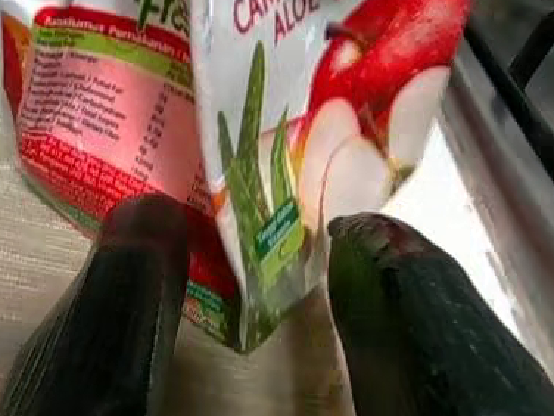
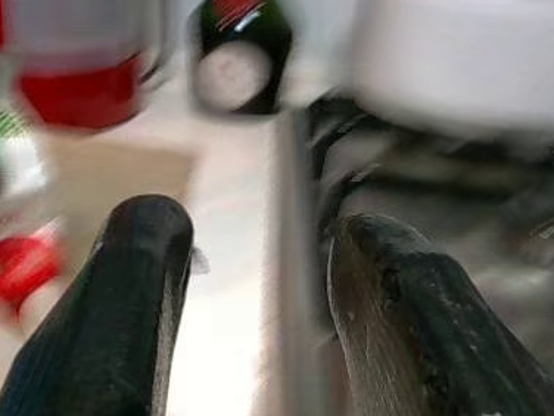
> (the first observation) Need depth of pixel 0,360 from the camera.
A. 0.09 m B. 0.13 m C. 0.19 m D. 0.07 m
A
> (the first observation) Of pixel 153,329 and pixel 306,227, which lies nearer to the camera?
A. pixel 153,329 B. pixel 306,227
A
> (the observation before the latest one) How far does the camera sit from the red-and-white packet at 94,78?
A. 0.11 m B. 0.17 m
A
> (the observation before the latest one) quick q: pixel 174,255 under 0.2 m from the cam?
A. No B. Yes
B
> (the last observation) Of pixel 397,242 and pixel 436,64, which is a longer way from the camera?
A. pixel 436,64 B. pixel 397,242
A
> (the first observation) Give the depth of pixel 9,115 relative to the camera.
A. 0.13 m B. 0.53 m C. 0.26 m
A
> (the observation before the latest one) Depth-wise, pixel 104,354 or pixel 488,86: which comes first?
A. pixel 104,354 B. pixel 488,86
A
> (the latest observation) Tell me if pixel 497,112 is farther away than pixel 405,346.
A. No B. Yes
B
